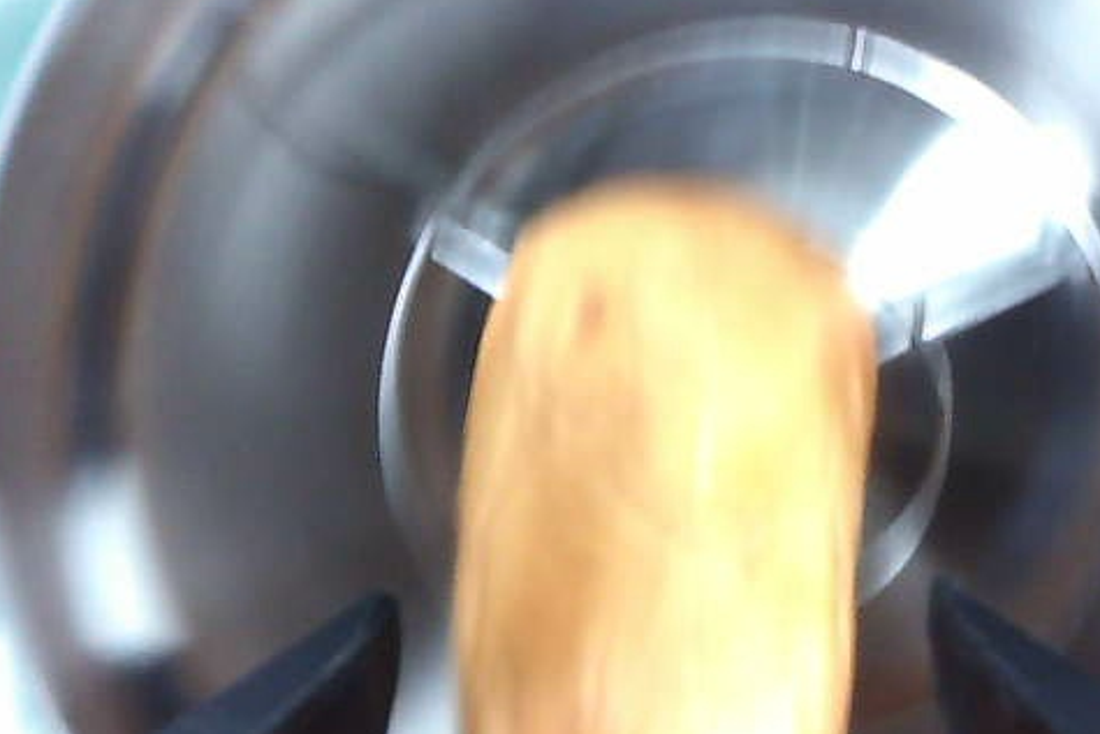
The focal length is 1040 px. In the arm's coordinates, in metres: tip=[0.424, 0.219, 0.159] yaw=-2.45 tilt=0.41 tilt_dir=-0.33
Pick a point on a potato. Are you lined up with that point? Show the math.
Potato: at (668, 563)
Where the gripper would land: (670, 624)
Error right in the picture ≈ 0.003 m
Error up in the picture ≈ 0.011 m
Picture right, in the arm's axes = (cos(yaw), sin(yaw)) = (cos(-2.45), sin(-2.45)) = (-0.770, -0.638)
Picture up, in the arm's axes = (-sin(yaw), cos(yaw)) = (0.638, -0.770)
Move = error right × picture right + error up × picture up = 0.003 × (-0.770, -0.638) + 0.011 × (0.638, -0.770) = (0.005, -0.010) m
Goal = tip + move = (0.424, 0.219) + (0.005, -0.010) = (0.429, 0.209) m
Length of the move = √(0.005² + (-0.010)²) = 0.011 m
Lined up (within 0.02 m)? 0.011 < 0.02, so yes
